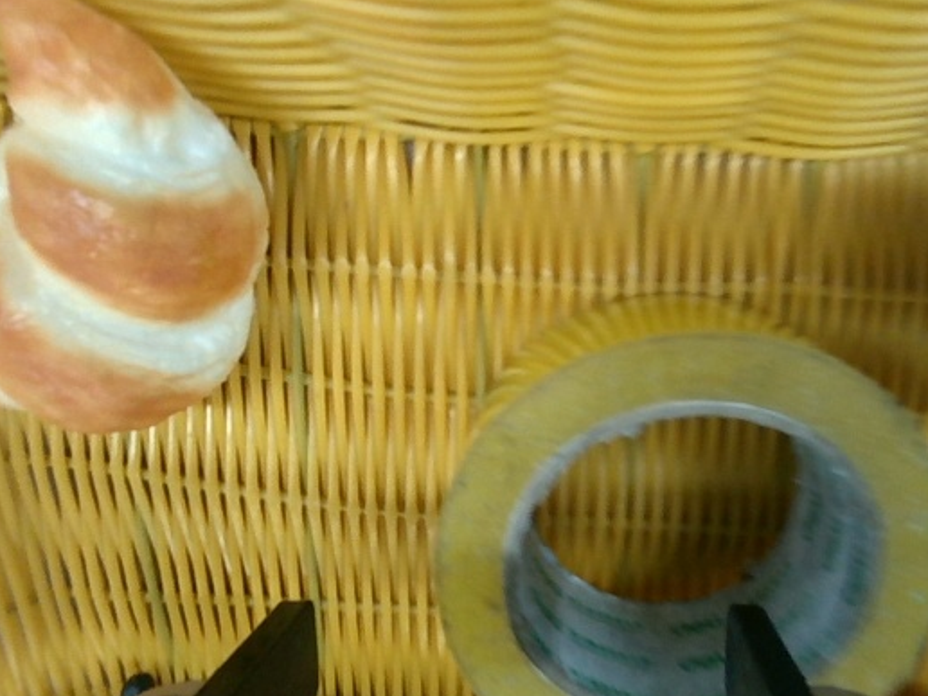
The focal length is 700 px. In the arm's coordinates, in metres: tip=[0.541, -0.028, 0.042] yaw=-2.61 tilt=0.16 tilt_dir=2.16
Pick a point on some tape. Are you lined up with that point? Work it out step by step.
Tape: at (605, 678)
Going straight down, the gripper lands at: (521, 645)
Error right in the image ~ 0.020 m
Error up in the image ~ -0.015 m
Image right, in the arm's axes = (cos(yaw), sin(yaw)) = (cos(-2.61), sin(-2.61)) = (-0.862, -0.507)
Image up, in the arm's axes = (-sin(yaw), cos(yaw)) = (0.507, -0.862)
Move = error right * image right + error up * image up = 0.020 * (-0.862, -0.507) + (-0.015) * (0.507, -0.862) = (-0.025, 0.003) m
Goal = tip + move = (0.541, -0.028) + (-0.025, 0.003) = (0.516, -0.025) m
Distance to move = sqrt((-0.025)**2 + 0.003**2) = 0.025 m
Lined up (within 0.02 m)? 0.025 >= 0.02, so no
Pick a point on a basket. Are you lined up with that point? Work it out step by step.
Basket: at (500, 150)
Going straight down, the gripper lands at: (521, 645)
Error right in the image ~ -0.003 m
Error up in the image ~ 0.114 m
Image right, in the arm's axes = (cos(yaw), sin(yaw)) = (cos(-2.61), sin(-2.61)) = (-0.862, -0.507)
Image up, in the arm's axes = (-sin(yaw), cos(yaw)) = (0.507, -0.862)
Move = error right * image right + error up * image up = -0.003 * (-0.862, -0.507) + 0.114 * (0.507, -0.862) = (0.060, -0.097) m
Goal = tip + move = (0.541, -0.028) + (0.060, -0.097) = (0.601, -0.125) m
Distance to move = sqrt(0.060**2 + (-0.097)**2) = 0.114 m
Lined up (within 0.02 m)? 0.114 >= 0.02, so no
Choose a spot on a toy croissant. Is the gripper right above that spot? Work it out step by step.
Toy croissant: at (124, 211)
Going straight down, the gripper lands at: (521, 645)
Error right in the image ~ -0.069 m
Error up in the image ~ 0.101 m
Image right, in the arm's axes = (cos(yaw), sin(yaw)) = (cos(-2.61), sin(-2.61)) = (-0.862, -0.507)
Image up, in the arm's axes = (-sin(yaw), cos(yaw)) = (0.507, -0.862)
Move = error right * image right + error up * image up = -0.069 * (-0.862, -0.507) + 0.101 * (0.507, -0.862) = (0.111, -0.052) m
Goal = tip + move = (0.541, -0.028) + (0.111, -0.052) = (0.652, -0.080) m
Distance to move = sqrt(0.111**2 + (-0.052)**2) = 0.123 m
Lined up (within 0.02 m)? 0.123 >= 0.02, so no
